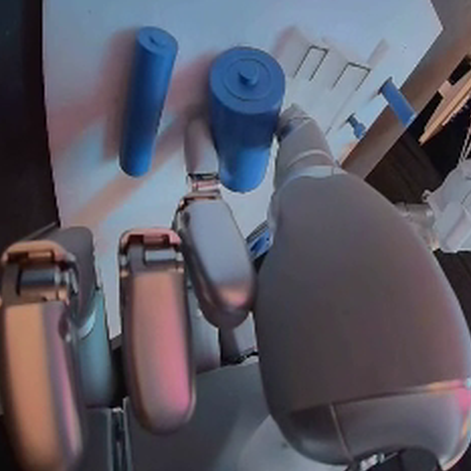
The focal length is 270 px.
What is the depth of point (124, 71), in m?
0.09
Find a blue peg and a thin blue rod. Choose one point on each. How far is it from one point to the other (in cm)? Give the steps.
Blue peg: pixel (243, 114), depth ≈ 10.5 cm
Thin blue rod: pixel (148, 96), depth ≈ 8.5 cm
Gap in the image plane ≈ 3.1 cm
Depth gap = 10.5 − 8.5 = 2.0 cm
Total distance = √(gap in the image plane² + depth gap²) = √(3.1² + 2.0²) = 3.7 cm
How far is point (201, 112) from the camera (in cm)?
13.3
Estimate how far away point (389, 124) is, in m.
0.48
